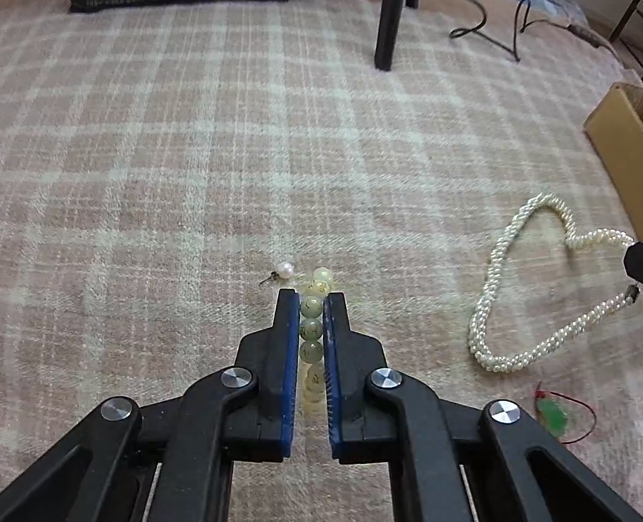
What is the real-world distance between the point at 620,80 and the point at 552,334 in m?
0.458

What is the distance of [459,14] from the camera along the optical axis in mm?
359

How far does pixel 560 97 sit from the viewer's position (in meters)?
0.326

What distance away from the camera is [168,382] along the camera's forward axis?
0.165m

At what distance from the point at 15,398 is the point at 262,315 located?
5.54 inches

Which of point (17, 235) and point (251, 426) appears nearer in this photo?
point (251, 426)

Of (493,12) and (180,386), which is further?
(493,12)

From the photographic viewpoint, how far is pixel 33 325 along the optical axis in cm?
15.7

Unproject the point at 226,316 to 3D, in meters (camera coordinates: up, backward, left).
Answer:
(-0.028, -0.184, 0.046)

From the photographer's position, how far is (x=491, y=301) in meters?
0.211

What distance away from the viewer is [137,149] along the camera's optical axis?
212mm

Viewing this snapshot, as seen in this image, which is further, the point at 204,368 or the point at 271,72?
the point at 271,72

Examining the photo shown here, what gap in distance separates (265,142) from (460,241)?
13.6 cm

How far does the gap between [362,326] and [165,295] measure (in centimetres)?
10.0

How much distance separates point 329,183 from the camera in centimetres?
22.6

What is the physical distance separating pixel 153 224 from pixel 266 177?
0.234ft

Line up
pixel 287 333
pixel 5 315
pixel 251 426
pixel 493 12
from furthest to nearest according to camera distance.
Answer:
1. pixel 493 12
2. pixel 5 315
3. pixel 287 333
4. pixel 251 426

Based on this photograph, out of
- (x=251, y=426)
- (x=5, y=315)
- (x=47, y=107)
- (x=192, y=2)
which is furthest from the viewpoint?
(x=192, y=2)

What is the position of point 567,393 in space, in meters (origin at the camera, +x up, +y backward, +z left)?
(-0.088, -0.194, -0.151)

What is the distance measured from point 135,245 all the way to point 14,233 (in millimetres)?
81

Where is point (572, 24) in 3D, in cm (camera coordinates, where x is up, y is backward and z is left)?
(34.9, -42.3, -40.4)

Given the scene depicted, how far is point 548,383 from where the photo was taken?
0.195 meters

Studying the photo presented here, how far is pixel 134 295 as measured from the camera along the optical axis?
0.178m
